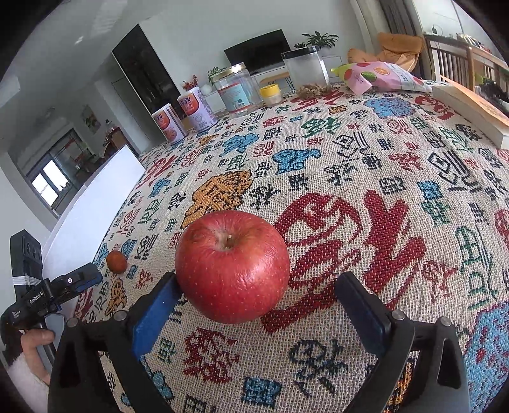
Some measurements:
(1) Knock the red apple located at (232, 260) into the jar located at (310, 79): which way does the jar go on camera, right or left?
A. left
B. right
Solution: B.
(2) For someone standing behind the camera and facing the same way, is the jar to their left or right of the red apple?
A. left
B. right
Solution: B.
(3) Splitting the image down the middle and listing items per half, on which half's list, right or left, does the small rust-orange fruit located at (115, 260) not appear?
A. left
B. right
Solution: B.
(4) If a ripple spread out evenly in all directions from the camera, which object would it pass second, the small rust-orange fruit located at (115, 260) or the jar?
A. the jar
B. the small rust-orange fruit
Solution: A.
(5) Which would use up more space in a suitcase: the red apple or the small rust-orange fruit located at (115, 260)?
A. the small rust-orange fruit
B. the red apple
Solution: B.
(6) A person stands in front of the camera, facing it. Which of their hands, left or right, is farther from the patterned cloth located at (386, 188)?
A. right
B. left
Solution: A.
